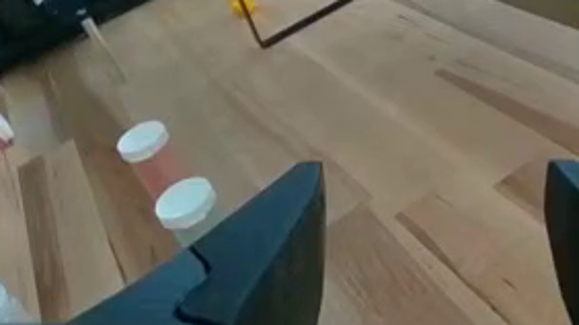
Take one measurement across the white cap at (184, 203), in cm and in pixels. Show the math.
Real size ~ 2.6 cm
Edge pixels: (158, 217), (211, 191)
Size in pixels = sqrt((211 - 158)**2 + (217 - 191)**2) = 59 px
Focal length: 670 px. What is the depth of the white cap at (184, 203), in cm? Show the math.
Distance = focal length * real size / size in pixels = 670 * 2.6 / 59 = 29.5 cm
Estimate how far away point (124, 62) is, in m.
0.603
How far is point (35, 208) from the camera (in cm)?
44.1
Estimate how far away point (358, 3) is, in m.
0.565
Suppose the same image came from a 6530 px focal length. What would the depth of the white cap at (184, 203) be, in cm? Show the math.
Distance = focal length * real size / size in pixels = 6530 * 2.6 / 59 = 287.8 cm
